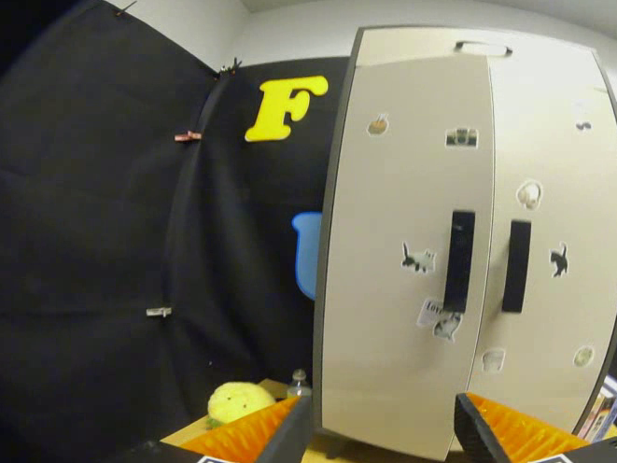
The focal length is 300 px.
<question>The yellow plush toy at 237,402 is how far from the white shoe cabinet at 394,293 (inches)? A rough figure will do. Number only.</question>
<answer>20</answer>
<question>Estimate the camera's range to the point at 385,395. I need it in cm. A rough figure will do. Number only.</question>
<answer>36</answer>
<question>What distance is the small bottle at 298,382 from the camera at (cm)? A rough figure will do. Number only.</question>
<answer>63</answer>
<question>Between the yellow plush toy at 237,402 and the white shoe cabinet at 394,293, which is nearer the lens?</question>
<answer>white shoe cabinet</answer>
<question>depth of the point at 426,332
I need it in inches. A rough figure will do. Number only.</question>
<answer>13</answer>
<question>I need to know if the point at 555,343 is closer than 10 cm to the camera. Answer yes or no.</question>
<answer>no</answer>
